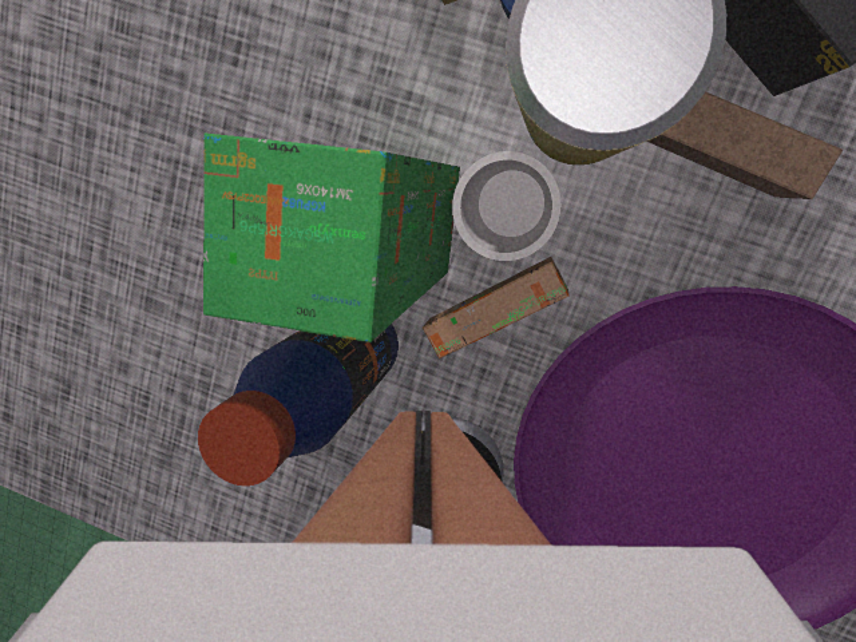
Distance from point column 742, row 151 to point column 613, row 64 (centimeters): 11.3
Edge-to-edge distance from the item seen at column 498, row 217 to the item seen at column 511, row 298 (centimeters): 1.0
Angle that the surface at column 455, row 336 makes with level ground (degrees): 0
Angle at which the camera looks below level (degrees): 72
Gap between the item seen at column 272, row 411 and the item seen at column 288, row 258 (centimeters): 2.3
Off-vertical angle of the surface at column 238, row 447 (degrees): 90
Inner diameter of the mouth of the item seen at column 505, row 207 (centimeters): 3.9
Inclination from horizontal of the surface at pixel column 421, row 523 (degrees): 90
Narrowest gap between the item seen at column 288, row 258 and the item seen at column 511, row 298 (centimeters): 1.7
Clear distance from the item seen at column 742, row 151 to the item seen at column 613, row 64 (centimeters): 0.7
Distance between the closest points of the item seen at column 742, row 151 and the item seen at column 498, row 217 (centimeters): 4.4
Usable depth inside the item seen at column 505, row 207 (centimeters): 4.0
